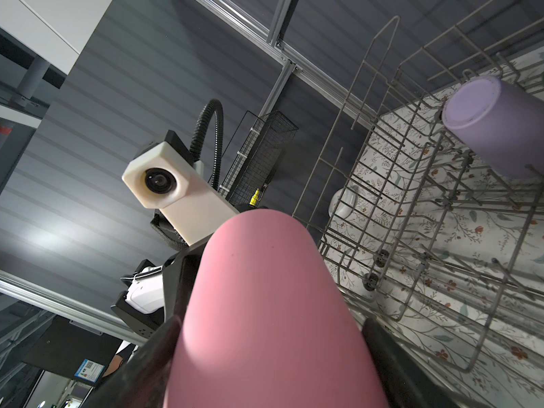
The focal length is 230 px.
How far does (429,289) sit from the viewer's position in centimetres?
38.8

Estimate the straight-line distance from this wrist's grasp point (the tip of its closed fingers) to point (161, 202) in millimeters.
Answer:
115

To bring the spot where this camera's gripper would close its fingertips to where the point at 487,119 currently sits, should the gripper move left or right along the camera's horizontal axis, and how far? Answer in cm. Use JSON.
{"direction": "right", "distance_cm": 23.5}

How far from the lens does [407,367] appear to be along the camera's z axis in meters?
0.069

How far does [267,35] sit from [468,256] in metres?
0.795

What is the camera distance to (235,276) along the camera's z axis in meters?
0.091

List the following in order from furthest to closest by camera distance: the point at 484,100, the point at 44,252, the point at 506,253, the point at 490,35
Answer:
the point at 44,252, the point at 490,35, the point at 506,253, the point at 484,100

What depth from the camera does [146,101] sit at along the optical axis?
728 mm

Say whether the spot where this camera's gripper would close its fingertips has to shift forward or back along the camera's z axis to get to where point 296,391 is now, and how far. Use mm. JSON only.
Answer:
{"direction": "back", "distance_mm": 34}

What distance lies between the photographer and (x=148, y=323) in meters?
0.424

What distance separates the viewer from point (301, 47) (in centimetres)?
76.1

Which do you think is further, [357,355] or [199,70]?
[199,70]

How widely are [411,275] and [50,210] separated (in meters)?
0.972

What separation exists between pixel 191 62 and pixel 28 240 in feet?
2.339

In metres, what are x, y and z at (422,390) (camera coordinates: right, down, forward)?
(0.040, 0.046, 0.062)

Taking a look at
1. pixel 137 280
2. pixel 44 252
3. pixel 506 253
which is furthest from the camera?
pixel 44 252

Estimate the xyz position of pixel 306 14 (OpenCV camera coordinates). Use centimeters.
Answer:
(9.7, -50.3, 63.4)

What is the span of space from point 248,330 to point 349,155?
0.910m

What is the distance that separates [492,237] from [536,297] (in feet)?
0.365

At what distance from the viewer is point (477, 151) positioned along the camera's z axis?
0.293 m

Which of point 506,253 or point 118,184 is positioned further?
point 118,184

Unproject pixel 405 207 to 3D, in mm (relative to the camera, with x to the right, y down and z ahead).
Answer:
(304, 7, 522)

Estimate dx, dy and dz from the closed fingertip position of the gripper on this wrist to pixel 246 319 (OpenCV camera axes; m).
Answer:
(-0.008, -0.013, -0.019)

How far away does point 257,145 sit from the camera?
31.13 inches

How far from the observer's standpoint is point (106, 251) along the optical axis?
735mm

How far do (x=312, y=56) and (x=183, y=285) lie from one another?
0.836 m
